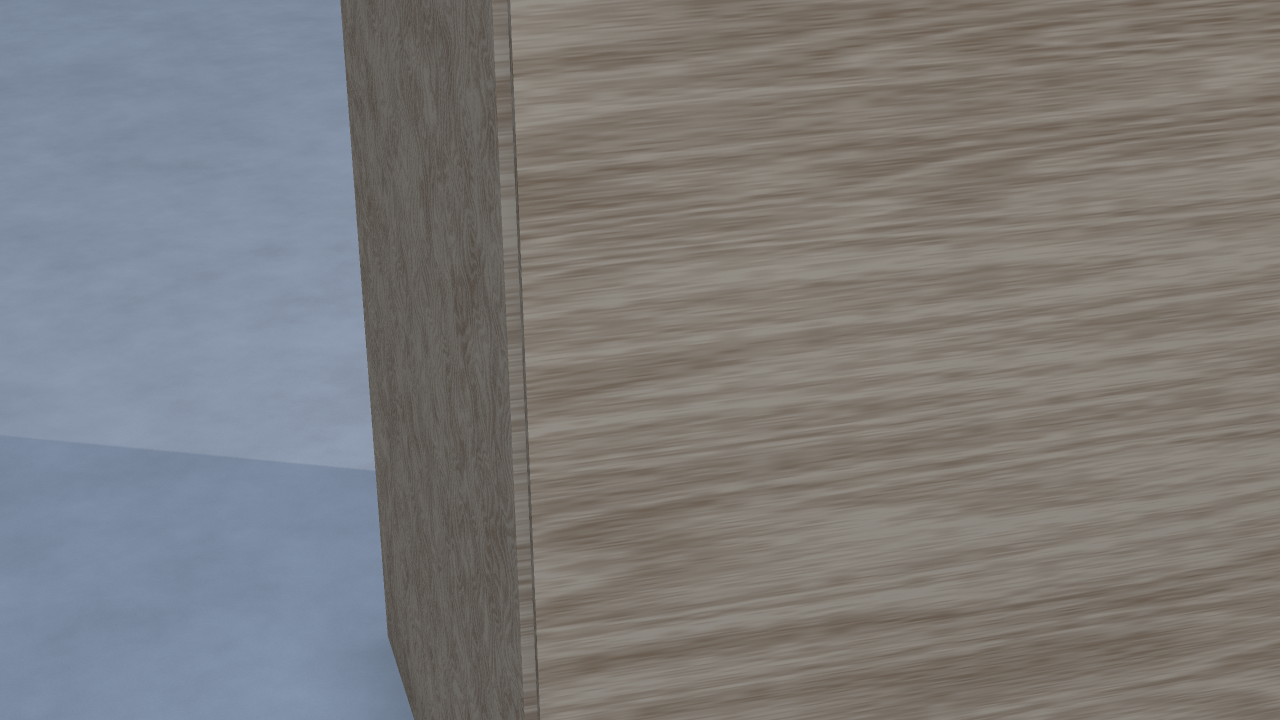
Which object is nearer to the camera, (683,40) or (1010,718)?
(683,40)

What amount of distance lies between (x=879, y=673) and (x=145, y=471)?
0.555 meters

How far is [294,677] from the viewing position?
87.0 centimetres

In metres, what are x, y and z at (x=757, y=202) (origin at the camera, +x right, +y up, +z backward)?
(0.030, 0.040, -0.529)

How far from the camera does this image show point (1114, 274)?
56.6cm

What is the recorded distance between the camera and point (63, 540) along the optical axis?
984 millimetres

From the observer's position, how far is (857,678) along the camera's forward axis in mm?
595

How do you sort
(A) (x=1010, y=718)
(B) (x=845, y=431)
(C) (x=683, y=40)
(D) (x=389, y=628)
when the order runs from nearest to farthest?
1. (C) (x=683, y=40)
2. (B) (x=845, y=431)
3. (A) (x=1010, y=718)
4. (D) (x=389, y=628)

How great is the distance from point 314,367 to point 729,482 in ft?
2.112

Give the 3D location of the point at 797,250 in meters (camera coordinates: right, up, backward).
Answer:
(0.041, 0.028, -0.538)

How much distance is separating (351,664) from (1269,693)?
0.396 meters

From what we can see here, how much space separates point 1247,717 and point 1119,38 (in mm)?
227

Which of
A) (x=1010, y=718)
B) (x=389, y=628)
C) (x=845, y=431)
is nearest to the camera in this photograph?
(x=845, y=431)

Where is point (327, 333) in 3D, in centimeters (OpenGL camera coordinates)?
(-18.2, 1.5, -121.3)

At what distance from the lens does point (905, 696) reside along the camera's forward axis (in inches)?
23.70

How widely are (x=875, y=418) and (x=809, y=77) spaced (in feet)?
0.325

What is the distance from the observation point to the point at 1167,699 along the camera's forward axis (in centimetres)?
62.9

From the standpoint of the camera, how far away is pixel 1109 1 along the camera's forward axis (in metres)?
0.534

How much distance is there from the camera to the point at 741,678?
1.917 feet

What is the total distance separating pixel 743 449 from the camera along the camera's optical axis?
21.89 inches

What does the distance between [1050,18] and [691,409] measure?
0.448ft

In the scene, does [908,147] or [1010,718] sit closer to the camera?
[908,147]
